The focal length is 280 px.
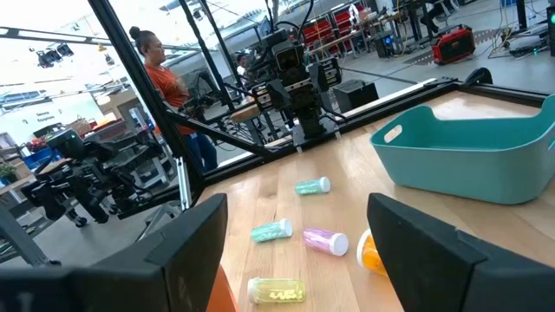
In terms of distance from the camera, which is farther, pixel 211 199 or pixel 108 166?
pixel 108 166

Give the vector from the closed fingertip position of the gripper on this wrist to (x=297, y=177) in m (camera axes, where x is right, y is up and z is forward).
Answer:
(0.034, -0.028, 0.500)

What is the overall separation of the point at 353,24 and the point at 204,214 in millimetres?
5428

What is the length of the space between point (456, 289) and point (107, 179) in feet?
2.847

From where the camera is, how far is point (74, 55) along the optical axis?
379.1 cm

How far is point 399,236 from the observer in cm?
8.5

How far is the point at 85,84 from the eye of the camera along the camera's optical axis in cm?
395.1

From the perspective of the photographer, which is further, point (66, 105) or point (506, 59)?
point (66, 105)

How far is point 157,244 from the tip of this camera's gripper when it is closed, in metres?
0.058

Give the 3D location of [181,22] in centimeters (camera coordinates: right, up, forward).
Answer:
(-127.0, 177.8, 374.3)

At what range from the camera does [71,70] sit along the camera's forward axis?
3819 mm

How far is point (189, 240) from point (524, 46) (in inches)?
163.56

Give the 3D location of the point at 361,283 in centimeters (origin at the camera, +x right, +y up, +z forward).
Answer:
(8.9, -13.5, 29.3)

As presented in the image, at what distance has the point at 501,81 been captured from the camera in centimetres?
259.9

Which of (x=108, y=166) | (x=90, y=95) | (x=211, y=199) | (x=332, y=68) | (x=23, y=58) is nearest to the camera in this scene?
(x=211, y=199)

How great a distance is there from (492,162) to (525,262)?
0.947ft

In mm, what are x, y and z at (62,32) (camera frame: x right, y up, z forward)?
(-2749, 1579, 3566)

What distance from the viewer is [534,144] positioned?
0.269m

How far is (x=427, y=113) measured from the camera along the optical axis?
0.467 m

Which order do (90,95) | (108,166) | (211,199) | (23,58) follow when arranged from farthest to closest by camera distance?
(90,95) > (23,58) > (108,166) > (211,199)

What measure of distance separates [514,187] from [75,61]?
4827 mm

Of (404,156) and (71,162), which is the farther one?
(71,162)

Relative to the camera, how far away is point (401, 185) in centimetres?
41.5

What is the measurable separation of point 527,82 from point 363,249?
3009 mm

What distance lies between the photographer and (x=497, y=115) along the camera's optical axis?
490 mm

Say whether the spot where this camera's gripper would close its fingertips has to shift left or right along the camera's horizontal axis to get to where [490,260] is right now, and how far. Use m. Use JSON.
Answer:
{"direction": "right", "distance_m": 0.035}

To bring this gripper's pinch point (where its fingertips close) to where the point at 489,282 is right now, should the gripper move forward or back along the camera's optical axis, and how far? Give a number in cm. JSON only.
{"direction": "back", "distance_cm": 5.5}
